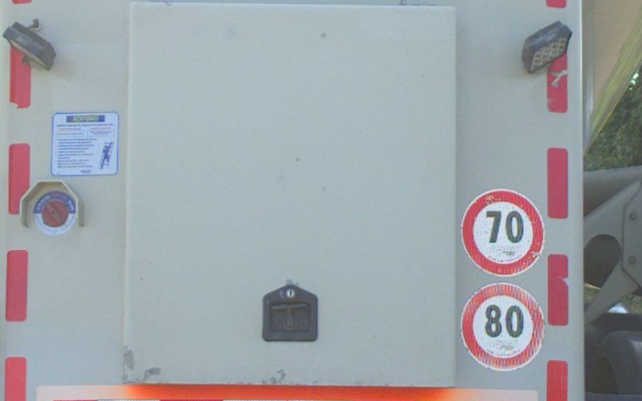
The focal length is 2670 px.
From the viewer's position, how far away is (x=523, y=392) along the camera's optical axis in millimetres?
5955

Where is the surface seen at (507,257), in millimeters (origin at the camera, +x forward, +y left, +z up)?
(5995, -420, -126)

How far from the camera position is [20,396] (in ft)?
19.6

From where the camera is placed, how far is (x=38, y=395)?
5.93 m

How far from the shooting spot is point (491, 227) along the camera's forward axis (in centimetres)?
594

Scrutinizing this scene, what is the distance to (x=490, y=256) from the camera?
5.93m

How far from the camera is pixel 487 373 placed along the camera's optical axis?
5.98m

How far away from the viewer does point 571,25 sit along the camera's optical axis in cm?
610

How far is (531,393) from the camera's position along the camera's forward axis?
19.5 ft

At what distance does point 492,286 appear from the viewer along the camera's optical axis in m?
5.94
